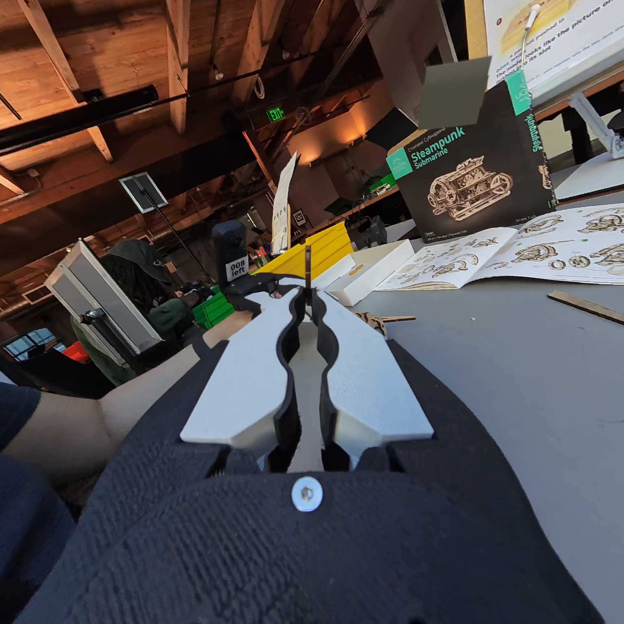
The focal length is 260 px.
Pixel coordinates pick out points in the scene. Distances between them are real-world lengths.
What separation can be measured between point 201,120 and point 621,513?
241.21 inches

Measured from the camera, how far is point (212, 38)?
3411mm

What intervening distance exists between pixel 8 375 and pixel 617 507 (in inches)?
38.43

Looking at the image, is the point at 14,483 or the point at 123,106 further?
the point at 123,106

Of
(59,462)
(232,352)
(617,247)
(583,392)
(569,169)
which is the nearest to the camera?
(232,352)

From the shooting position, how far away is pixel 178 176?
4.653 meters

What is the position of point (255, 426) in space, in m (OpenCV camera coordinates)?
(-0.014, 0.029, 0.067)

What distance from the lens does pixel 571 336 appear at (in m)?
0.178

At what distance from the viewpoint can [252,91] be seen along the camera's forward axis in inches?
185.75

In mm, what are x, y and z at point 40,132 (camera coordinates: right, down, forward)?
(-2875, -1905, 2772)

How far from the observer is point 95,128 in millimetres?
3385

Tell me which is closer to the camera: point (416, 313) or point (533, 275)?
point (533, 275)

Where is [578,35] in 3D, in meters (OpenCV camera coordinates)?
(0.281, -0.292, 0.276)

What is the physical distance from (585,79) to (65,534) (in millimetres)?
649

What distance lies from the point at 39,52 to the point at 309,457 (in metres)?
4.332

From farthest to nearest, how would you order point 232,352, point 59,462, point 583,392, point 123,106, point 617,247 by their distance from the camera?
point 123,106 > point 59,462 > point 617,247 > point 583,392 > point 232,352

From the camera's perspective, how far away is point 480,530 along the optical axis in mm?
45

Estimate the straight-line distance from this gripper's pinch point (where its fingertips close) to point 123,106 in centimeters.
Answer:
438.1

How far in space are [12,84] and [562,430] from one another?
4.636 meters

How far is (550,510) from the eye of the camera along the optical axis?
0.113m

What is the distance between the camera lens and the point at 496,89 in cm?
29.5

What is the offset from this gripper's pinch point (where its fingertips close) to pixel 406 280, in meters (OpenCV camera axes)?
(0.144, -0.035, 0.241)

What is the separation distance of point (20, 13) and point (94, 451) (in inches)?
151.90

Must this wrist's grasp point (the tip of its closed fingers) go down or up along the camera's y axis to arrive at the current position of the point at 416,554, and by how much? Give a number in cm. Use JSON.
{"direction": "down", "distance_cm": 5.3}

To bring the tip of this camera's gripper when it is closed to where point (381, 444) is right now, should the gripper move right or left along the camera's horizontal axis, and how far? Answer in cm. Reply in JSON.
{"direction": "right", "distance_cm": 1.8}

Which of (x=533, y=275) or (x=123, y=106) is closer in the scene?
(x=533, y=275)

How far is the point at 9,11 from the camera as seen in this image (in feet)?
6.949
